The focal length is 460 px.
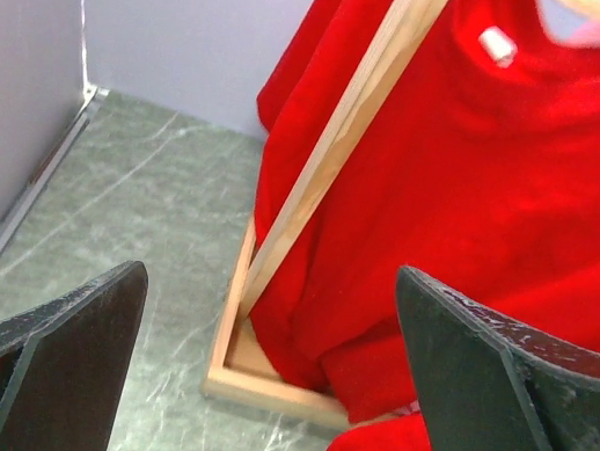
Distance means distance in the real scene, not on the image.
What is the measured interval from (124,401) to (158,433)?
49 millimetres

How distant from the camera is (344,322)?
423 mm

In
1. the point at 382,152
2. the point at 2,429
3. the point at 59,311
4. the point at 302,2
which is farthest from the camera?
the point at 302,2

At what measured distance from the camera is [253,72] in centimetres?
68.1

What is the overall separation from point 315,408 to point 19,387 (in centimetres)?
46.5

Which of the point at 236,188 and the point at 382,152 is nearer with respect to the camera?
the point at 382,152

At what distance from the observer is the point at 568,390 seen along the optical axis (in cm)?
6.9

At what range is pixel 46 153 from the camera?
62.7cm

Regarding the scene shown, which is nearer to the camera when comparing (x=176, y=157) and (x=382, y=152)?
(x=382, y=152)

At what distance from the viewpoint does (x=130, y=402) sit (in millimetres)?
480

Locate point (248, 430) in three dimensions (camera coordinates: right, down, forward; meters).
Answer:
(-0.058, 0.229, 0.507)

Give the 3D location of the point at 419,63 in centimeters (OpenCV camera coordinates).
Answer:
(8.5, -11.5, 32.2)

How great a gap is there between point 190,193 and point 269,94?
0.634ft

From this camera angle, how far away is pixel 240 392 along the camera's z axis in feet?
1.62

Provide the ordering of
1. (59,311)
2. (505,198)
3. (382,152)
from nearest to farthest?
(59,311) → (505,198) → (382,152)

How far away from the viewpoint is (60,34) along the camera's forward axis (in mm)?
573

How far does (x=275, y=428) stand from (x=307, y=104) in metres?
0.36

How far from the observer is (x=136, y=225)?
60.1cm

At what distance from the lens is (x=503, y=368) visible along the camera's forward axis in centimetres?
8.7

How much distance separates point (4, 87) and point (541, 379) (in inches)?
22.25

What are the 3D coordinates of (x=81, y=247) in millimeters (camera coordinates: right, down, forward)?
(-276, 28, 557)

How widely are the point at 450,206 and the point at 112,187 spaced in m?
0.48
